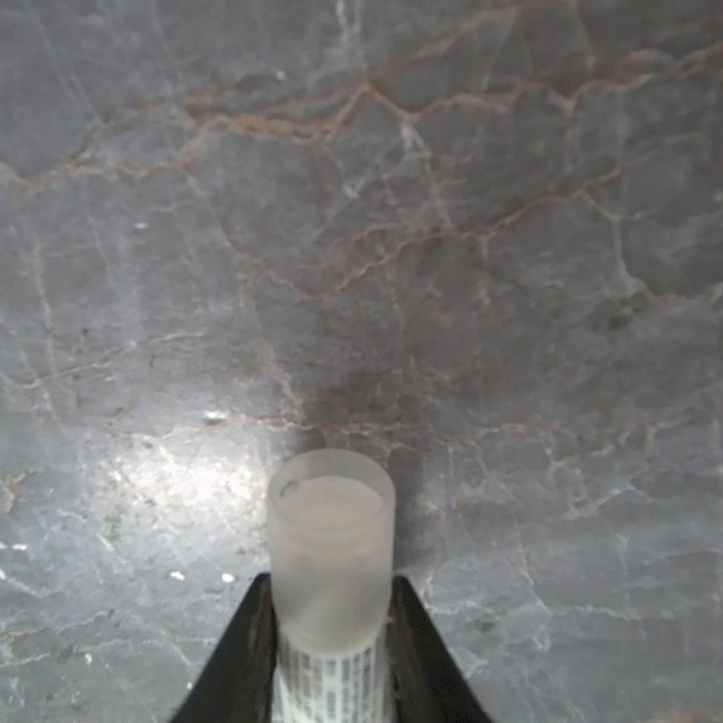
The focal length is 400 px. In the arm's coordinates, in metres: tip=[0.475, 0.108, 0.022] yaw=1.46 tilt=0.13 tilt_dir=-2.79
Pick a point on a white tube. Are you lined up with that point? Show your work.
White tube: pixel (347, 679)
Going straight down, the gripper lands at: (327, 593)
Error right in the picture ≈ 0.005 m
Error up in the picture ≈ -0.001 m
Picture right, in the arm's axes = (cos(yaw), sin(yaw)) = (cos(1.46), sin(1.46)) = (0.111, 0.994)
Picture up, in the arm's axes = (-sin(yaw), cos(yaw)) = (-0.994, 0.111)
Move = error right × picture right + error up × picture up = 0.005 × (0.111, 0.994) + (-0.001) × (-0.994, 0.111) = (0.002, 0.005) m
New position = tip + move = (0.475, 0.108) + (0.002, 0.005) = (0.477, 0.113) m
Distance to move = √(0.002² + 0.005²) = 0.005 m
Lined up (within 0.02 m)? 0.005 < 0.02, so yes
